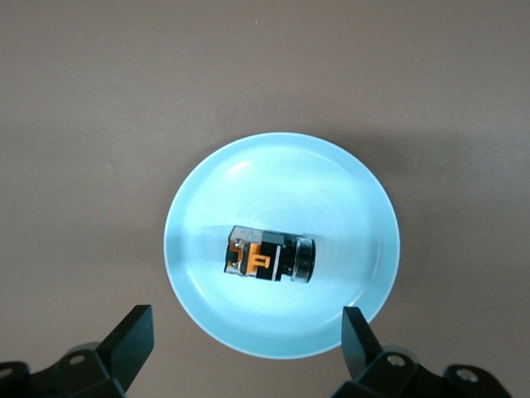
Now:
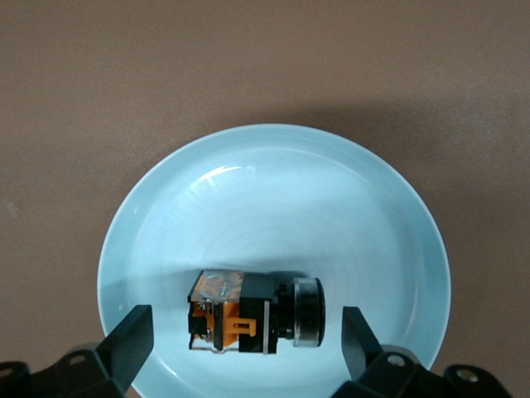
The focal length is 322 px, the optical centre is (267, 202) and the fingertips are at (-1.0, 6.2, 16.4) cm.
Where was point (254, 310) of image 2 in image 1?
[270, 250]
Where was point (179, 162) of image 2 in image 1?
[230, 150]
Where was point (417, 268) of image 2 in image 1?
[380, 241]
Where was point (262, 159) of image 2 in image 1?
[286, 155]
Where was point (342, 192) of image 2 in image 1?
[336, 184]
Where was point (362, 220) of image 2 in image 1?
[347, 204]
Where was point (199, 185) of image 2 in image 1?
[241, 167]
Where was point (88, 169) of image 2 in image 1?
[165, 147]
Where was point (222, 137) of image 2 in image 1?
[261, 137]
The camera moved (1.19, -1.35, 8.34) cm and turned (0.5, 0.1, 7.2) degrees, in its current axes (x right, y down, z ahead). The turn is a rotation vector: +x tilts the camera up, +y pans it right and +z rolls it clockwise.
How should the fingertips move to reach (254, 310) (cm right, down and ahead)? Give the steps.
Same point in image 1: (270, 250)
Lens distortion: small
Corrected for the turn = (270, 250) rotated by (-0.5, -0.1, -7.2) degrees = (276, 252)
Disparity in y = 252 - 310 = -58 px
Pixels from centre = 252 - 202 = 50 px
Depth = (focal length × move down - pixels from centre × move ahead) / disparity = (322 × (-1.35) - 50 × 8.34) / (-58) = (-434.7 - 417) / (-58) = -851.7 / (-58) = 14.7 cm
Right of the camera = (x - centre x) × depth / focal length = (254 - 267) × 14.7 / 322 = -0.6 cm
Down from the camera = (y - centre y) × depth / focal length = (310 - 202) × 14.7 / 322 = 4.9 cm
Offset = (right, down, depth) - fingertips = (-0.6, 4.9, 14.7) - (-1.0, 6.2, 16.4) = (0.4, -1.3, -1.7) cm
If I closed now, would that point be between the fingertips? maybe
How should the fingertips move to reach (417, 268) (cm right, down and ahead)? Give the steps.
Same point in image 1: (380, 241)
Lens distortion: small
Corrected for the turn = (380, 241) rotated by (-0.5, -0.1, -7.2) degrees = (384, 229)
Disparity in y = 229 - 268 = -39 px
Pixels from centre = 229 - 202 = 27 px
Depth = (focal length × move down - pixels from centre × move ahead) / disparity = (322 × (-1.35) - 27 × 8.34) / (-39) = (-434.7 - 225.18) / (-39) = -659.88 / (-39) = 16.9 cm
Right of the camera = (x - centre x) × depth / focal length = (417 - 267) × 16.9 / 322 = 7.9 cm
Down from the camera = (y - centre y) × depth / focal length = (268 - 202) × 16.9 / 322 = 3.5 cm
Offset = (right, down, depth) - fingertips = (7.9, 3.5, 16.9) - (-1.0, 6.2, 16.4) = (8.9, -2.7, 0.5) cm
If I closed now, would that point be between the fingertips? no
